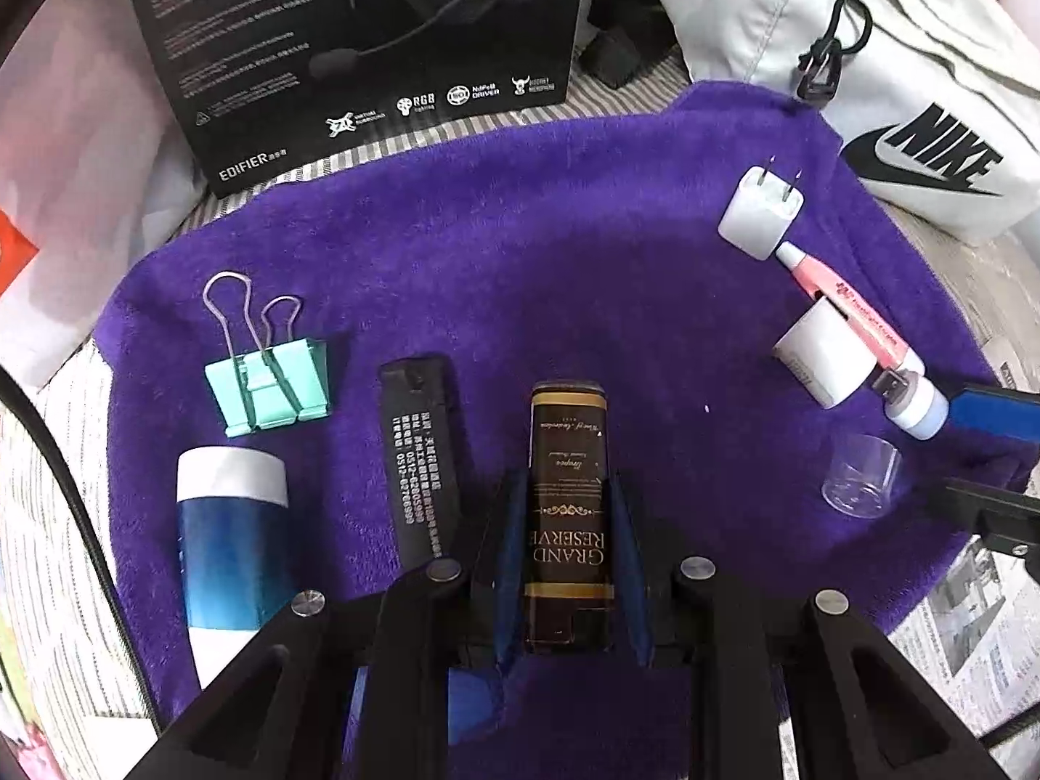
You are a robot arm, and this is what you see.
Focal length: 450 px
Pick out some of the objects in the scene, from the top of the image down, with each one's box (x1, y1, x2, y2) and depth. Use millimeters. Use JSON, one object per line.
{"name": "white power adapter", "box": [718, 166, 803, 261], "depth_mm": 159}
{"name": "pink tube", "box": [776, 241, 925, 375], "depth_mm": 154}
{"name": "teal binder clip", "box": [203, 271, 330, 438], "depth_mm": 118}
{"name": "white cylindrical container", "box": [773, 297, 877, 409], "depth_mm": 134}
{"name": "clear plastic cup", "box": [821, 434, 901, 519], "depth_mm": 117}

